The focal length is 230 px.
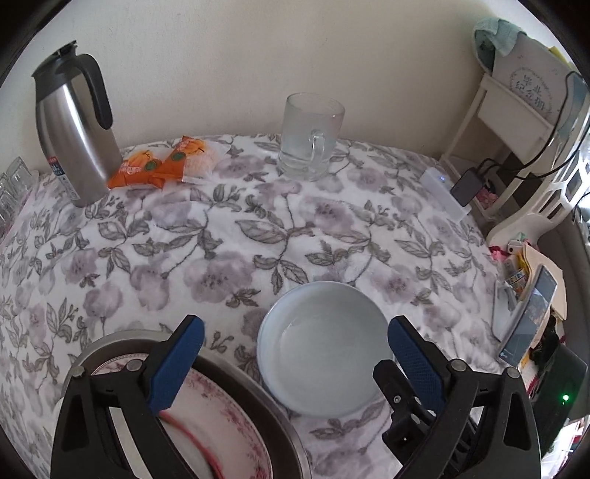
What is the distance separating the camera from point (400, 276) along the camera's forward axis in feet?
0.85

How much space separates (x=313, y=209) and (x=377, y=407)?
9.95 inches

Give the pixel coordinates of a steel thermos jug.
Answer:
(73, 132)

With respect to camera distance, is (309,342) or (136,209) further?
(136,209)

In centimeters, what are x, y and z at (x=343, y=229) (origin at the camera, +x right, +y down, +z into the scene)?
(6.4, -1.4, 29.4)

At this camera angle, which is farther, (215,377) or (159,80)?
(159,80)

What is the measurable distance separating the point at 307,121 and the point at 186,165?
0.17 meters

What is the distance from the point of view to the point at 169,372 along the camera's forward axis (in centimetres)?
6.8

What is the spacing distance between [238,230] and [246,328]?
11.6cm

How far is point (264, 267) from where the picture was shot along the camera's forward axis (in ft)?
0.82

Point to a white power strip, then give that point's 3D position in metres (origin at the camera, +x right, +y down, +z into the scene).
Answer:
[443, 192], at (0.277, -0.093, 0.353)

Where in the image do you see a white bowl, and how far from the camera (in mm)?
(325,347), 190 mm

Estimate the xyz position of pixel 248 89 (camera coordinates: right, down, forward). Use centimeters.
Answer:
(-8.6, -28.0, 34.9)

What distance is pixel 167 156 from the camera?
288 mm

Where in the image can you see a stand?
[528, 317]

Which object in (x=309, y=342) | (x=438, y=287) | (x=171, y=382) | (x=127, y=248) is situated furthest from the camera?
(x=438, y=287)

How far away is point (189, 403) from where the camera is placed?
0.14m

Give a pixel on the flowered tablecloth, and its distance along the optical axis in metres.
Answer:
(221, 236), 0.262 metres

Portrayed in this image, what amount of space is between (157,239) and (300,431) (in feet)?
0.88

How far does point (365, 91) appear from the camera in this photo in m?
0.37

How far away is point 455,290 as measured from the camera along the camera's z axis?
266mm

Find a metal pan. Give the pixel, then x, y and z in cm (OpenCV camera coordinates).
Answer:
(121, 337), at (-14.4, 7.9, 13.4)

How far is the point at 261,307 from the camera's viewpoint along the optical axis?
8.82 inches
